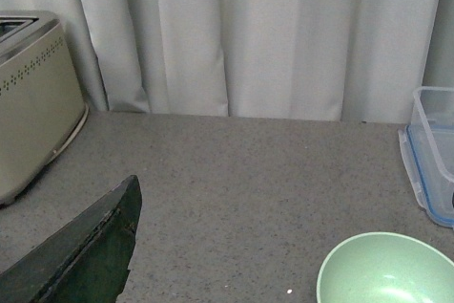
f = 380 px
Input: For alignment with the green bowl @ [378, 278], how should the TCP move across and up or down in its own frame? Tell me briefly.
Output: It needs 10.8cm to the right and 26.6cm down.
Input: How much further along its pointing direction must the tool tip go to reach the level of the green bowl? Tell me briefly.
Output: 15.7cm ahead.
